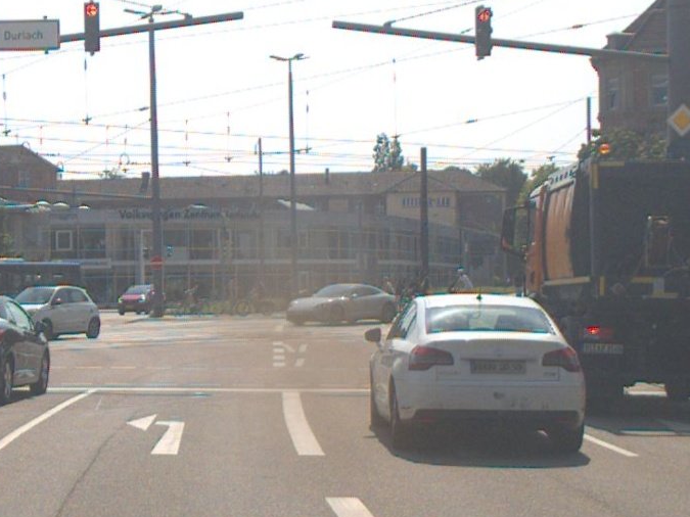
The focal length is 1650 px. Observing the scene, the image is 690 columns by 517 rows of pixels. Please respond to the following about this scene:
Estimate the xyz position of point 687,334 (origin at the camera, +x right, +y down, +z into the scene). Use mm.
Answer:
(4130, 897, 20911)

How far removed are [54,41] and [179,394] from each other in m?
7.66

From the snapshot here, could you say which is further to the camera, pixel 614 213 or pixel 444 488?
pixel 614 213

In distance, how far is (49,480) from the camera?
42.0 ft

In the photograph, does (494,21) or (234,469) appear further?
(494,21)

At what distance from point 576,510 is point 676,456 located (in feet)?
13.3

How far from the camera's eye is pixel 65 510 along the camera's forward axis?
36.6ft

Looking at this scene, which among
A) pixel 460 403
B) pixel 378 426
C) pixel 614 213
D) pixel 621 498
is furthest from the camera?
pixel 614 213

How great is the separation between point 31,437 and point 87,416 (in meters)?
2.73

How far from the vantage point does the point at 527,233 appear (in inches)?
1024

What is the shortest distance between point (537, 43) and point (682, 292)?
1055 centimetres

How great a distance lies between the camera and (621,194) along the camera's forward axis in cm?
2155

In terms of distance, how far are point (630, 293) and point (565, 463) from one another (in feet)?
19.0

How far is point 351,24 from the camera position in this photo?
2946 centimetres

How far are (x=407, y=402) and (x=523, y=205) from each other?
10475 millimetres

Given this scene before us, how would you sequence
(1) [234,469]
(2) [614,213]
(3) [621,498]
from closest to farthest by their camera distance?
(3) [621,498] → (1) [234,469] → (2) [614,213]

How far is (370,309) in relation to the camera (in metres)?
61.0

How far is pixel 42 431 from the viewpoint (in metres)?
17.3

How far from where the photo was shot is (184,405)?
70.7 ft

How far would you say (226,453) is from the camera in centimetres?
1535

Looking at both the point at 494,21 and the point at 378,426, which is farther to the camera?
the point at 494,21

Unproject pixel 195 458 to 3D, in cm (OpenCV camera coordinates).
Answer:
(-135, 172, 1486)

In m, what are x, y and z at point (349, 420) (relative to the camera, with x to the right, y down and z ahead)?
(0.04, 1.79, 19.27)
